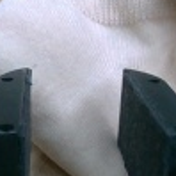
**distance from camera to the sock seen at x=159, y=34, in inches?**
Around 4.7 in.

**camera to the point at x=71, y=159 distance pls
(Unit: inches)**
Its depth is about 3.8 in.

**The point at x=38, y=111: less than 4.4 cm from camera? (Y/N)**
N

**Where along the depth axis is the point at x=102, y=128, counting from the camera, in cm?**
About 10.1 cm from the camera.

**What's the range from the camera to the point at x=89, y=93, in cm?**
Roughly 10.3 cm from the viewpoint.

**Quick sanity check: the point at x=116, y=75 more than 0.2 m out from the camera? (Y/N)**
N

